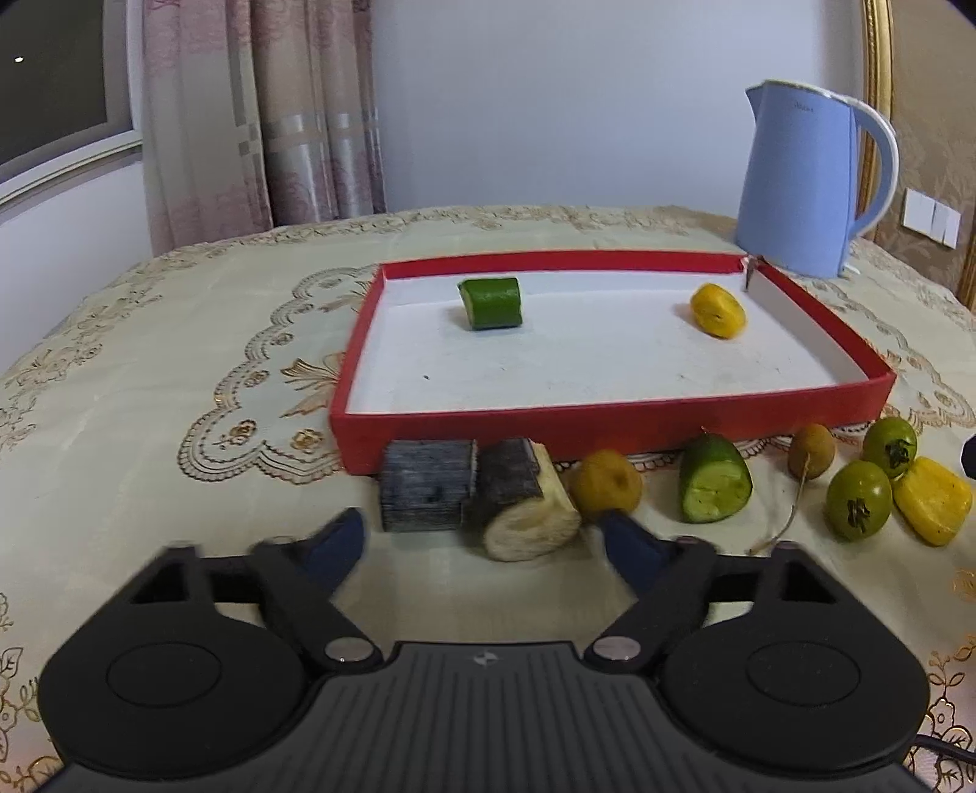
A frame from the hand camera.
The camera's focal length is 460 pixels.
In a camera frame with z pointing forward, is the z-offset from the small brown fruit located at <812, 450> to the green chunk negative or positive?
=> positive
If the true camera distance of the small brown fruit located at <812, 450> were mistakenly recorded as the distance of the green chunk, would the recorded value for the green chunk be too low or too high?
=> too low
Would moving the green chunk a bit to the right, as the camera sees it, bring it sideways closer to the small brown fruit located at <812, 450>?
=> yes
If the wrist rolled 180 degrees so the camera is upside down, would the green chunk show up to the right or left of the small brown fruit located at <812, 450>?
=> right
